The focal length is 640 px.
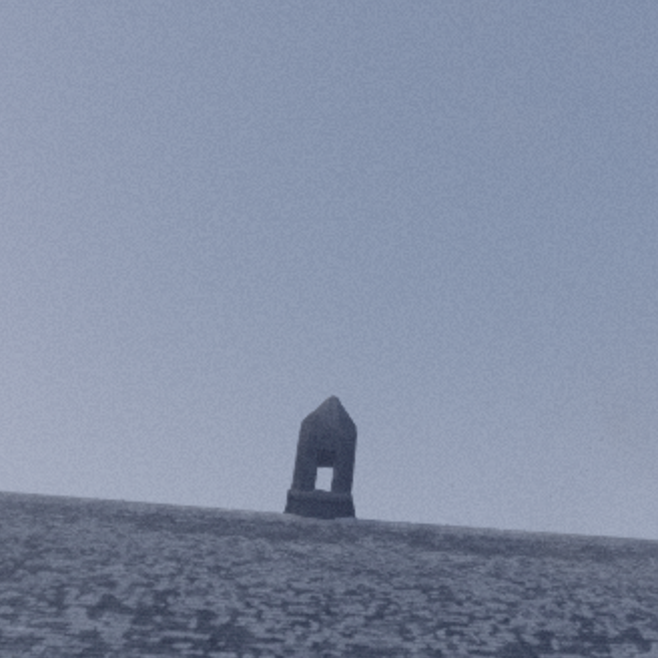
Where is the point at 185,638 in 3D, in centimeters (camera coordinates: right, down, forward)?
(-269, 595, 1174)

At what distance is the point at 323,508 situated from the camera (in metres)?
17.6

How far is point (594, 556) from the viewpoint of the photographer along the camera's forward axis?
15.9m

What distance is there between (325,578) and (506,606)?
426 centimetres

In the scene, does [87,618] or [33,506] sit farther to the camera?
[33,506]

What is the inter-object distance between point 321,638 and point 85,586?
207 inches

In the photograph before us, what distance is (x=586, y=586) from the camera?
14.1m

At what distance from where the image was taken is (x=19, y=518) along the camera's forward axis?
56.0ft

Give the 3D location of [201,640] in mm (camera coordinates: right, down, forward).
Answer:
(-2389, 5978, 11688)

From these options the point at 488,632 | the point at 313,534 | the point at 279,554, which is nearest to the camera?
the point at 488,632

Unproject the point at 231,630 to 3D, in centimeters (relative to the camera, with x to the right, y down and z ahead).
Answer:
(-189, 599, 1206)

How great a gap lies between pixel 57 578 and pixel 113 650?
3.26m

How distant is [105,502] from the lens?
18011 mm

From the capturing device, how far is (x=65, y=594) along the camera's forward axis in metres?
13.3

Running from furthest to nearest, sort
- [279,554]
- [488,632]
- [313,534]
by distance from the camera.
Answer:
[313,534]
[279,554]
[488,632]

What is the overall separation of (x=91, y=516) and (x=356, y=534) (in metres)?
6.95

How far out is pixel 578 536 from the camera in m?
16.7

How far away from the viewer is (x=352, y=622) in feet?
40.9

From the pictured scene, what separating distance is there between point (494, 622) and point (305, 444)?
26.8 ft

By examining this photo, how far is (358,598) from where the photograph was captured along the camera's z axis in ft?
44.3

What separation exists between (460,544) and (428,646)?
205 inches

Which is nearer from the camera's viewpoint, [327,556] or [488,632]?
[488,632]
